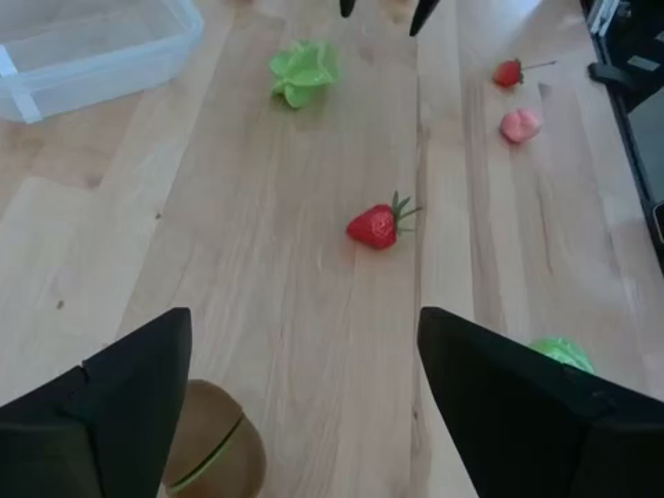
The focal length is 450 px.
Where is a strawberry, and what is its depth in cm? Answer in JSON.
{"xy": [374, 228], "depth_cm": 31.3}
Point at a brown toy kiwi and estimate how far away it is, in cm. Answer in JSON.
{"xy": [215, 469], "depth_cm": 20.3}
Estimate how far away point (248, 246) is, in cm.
31.1
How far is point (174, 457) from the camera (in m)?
0.203
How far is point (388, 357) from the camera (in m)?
0.294
